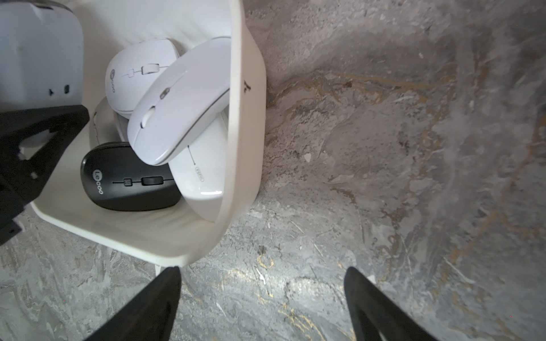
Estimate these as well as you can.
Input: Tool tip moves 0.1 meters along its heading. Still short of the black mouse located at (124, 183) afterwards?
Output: nope
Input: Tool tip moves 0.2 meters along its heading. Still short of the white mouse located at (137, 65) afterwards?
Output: nope
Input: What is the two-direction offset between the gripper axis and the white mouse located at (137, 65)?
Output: Move the gripper 0.112 meters left and 0.088 meters up.
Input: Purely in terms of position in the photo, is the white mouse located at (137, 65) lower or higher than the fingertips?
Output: In the photo, the white mouse located at (137, 65) appears higher than the fingertips.
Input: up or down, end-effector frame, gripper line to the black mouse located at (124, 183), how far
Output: Moving 0.002 meters up aligns it.
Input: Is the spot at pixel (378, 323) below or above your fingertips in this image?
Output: The spot at pixel (378, 323) appears below the fingertips in the image.
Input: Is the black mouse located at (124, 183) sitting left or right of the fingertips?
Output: I'm going with left.
